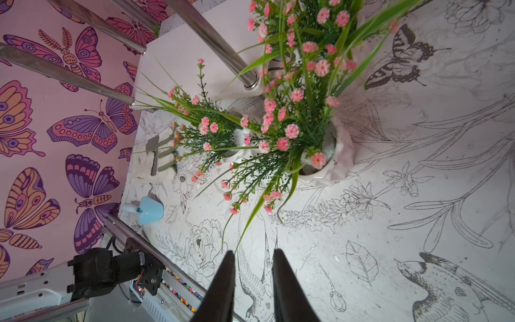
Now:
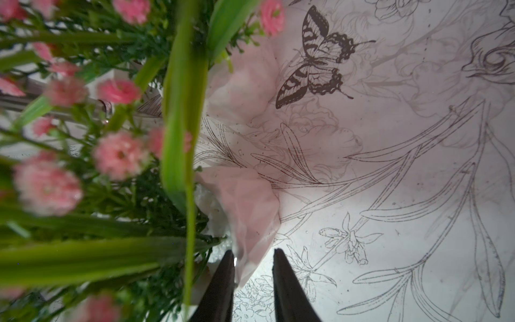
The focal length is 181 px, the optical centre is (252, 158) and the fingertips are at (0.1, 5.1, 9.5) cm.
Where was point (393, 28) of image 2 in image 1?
[467, 40]
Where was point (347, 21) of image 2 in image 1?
[431, 34]
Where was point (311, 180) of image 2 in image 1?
[382, 138]
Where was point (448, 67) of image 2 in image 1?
[507, 68]
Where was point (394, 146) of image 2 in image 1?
[453, 119]
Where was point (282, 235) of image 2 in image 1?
[353, 173]
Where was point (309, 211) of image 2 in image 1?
[377, 158]
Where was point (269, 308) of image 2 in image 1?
[333, 221]
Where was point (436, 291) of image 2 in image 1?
[471, 218]
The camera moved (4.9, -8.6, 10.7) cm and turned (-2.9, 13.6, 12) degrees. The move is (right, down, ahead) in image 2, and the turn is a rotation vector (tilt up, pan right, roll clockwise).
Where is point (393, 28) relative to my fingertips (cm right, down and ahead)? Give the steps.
Same point in image 1: (467, 40)
Lens distortion: small, but non-square pixels can throw off triangulation
Depth by eye ≈ 14.5 cm
Right of the camera ≈ 11.3 cm
Down from the camera ≈ -9.7 cm
Offset = (right, down, depth) - fingertips = (11.3, -9.7, 14.5) - (0.1, 5.1, 9.5) = (11.2, -14.8, 5.0) cm
If I closed now, would that point be between the fingertips? no
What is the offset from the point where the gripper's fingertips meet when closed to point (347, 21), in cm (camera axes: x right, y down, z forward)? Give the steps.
Same point in image 1: (431, 34)
Lens distortion: small
Without the rotation = (431, 34) rotated by (2.9, -13.6, -12) degrees = (341, 15)
Shift in x = 341 - 347 = -6 px, too small to triangulate
Depth by eye ≈ 15.7 cm
Right of the camera ≈ 8.3 cm
Down from the camera ≈ -11.1 cm
Offset = (right, down, depth) - fingertips = (8.3, -11.1, 15.7) - (0.1, 5.1, 9.5) = (8.2, -16.2, 6.2) cm
If I closed now, would that point be between the fingertips? no
